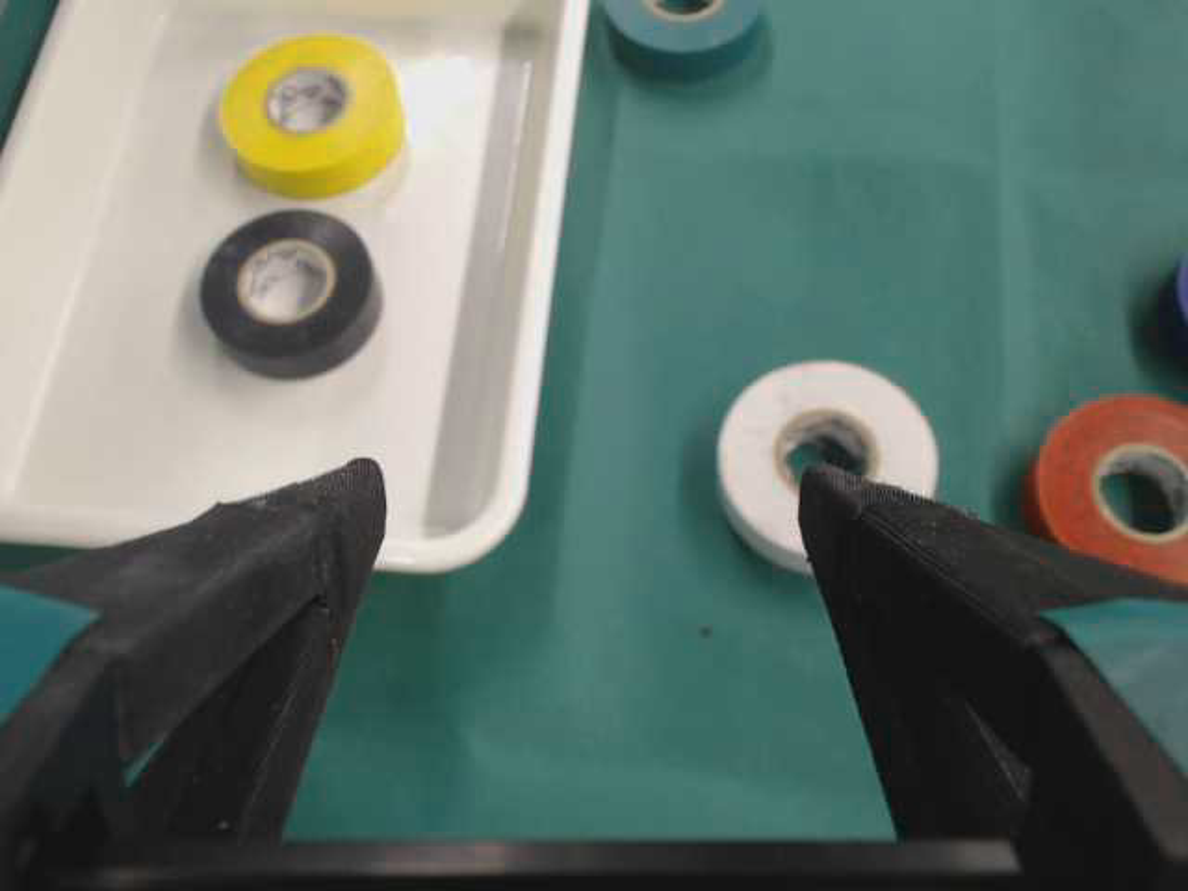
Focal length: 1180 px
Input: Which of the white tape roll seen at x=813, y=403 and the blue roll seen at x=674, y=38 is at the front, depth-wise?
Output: white tape roll
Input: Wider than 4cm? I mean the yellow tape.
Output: yes
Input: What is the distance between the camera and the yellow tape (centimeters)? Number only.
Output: 51.7
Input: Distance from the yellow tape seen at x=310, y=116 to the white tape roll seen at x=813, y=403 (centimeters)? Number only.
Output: 25.5
